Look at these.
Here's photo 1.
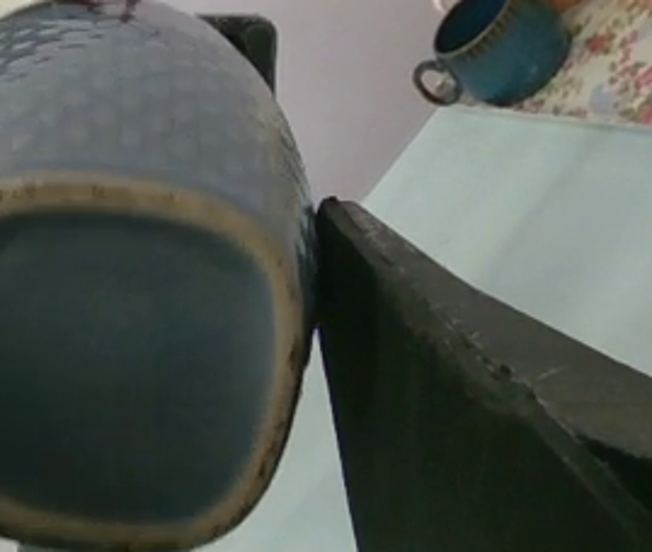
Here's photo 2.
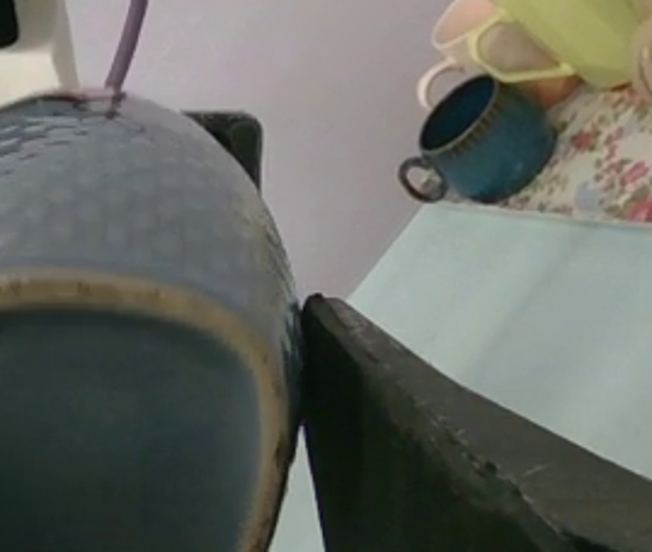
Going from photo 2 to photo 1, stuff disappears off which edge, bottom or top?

top

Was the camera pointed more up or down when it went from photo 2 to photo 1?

down

